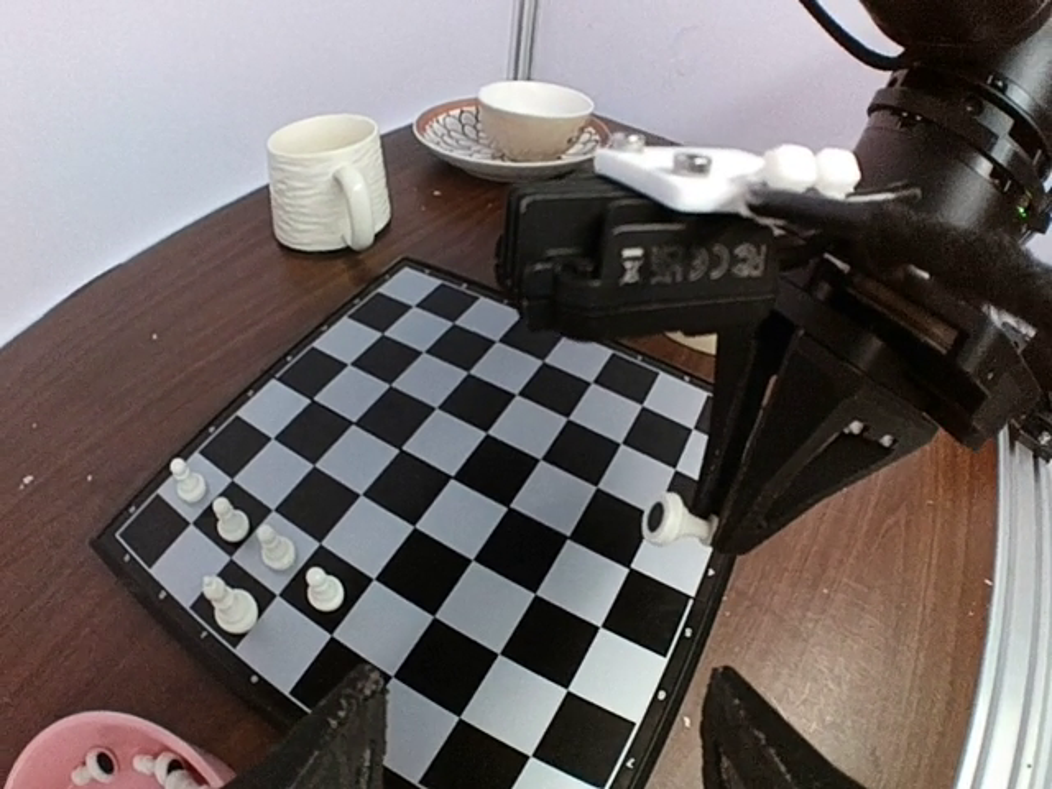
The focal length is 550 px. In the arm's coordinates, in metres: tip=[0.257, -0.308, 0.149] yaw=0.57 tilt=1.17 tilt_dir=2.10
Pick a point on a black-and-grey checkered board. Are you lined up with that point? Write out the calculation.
Black-and-grey checkered board: at (454, 459)
Where the gripper would land if lowered straight down: (517, 764)
Error right in the image: about -0.036 m
Error up in the image: about 0.143 m
Image right, in the arm's axes = (cos(yaw), sin(yaw)) = (cos(0.57), sin(0.57)) = (0.842, 0.540)
Image up, in the arm's axes = (-sin(yaw), cos(yaw)) = (-0.540, 0.842)
Move = error right * image right + error up * image up = -0.036 * (0.842, 0.540) + 0.143 * (-0.540, 0.842) = (-0.108, 0.101) m
Target = tip + move = (0.257, -0.308) + (-0.108, 0.101) = (0.149, -0.207) m
Distance to move = sqrt((-0.108)^2 + 0.101^2) = 0.148 m
Lined up (within 0.02 m)? 0.148 >= 0.02, so no
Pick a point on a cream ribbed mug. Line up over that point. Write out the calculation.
Cream ribbed mug: at (331, 201)
Where the gripper would land if lowered straight down: (517, 764)
Error right in the image: about -0.156 m
Error up in the image: about 0.344 m
Image right, in the arm's axes = (cos(yaw), sin(yaw)) = (cos(0.57), sin(0.57)) = (0.842, 0.540)
Image up, in the arm's axes = (-sin(yaw), cos(yaw)) = (-0.540, 0.842)
Move = error right * image right + error up * image up = -0.156 * (0.842, 0.540) + 0.344 * (-0.540, 0.842) = (-0.317, 0.205) m
Target = tip + move = (0.257, -0.308) + (-0.317, 0.205) = (-0.060, -0.103) m
Distance to move = sqrt((-0.317)^2 + 0.205^2) = 0.378 m
Lined up to begin with (within 0.02 m)? 0.378 >= 0.02, so no
